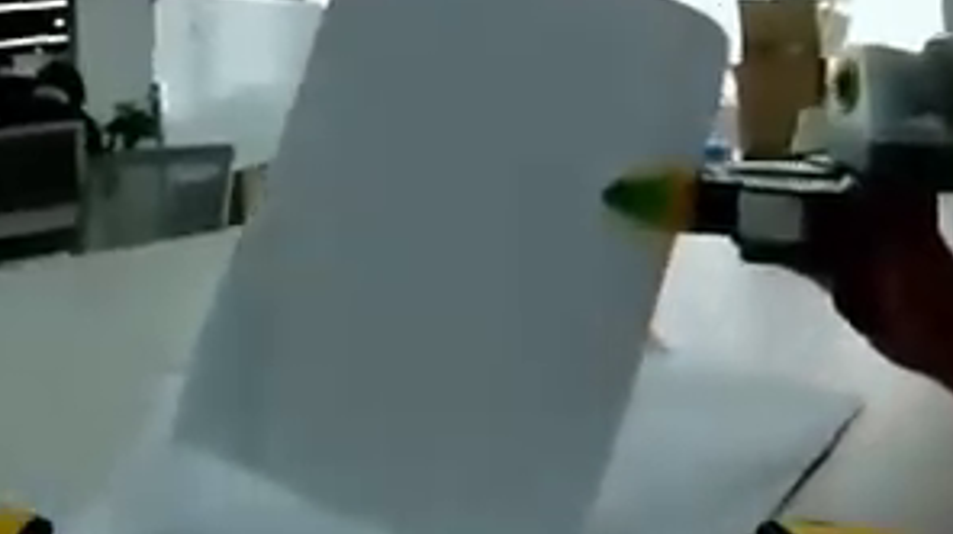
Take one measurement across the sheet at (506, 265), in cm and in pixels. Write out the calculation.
Physical size ~ 20.1 cm
Edges: (272, 183), (649, 316)
Apparent size = sqrt((649 - 272)**2 + (316 - 183)**2) = 400 px
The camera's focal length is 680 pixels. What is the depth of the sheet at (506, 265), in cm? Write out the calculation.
Depth = focal length * physical size / apparent size = 680 * 20.1 / 400 = 34.2 cm
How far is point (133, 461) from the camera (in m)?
0.387
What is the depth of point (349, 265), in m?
0.342
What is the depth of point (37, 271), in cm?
93.4
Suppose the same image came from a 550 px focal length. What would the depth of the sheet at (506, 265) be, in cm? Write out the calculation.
Depth = focal length * physical size / apparent size = 550 * 20.1 / 400 = 27.6 cm
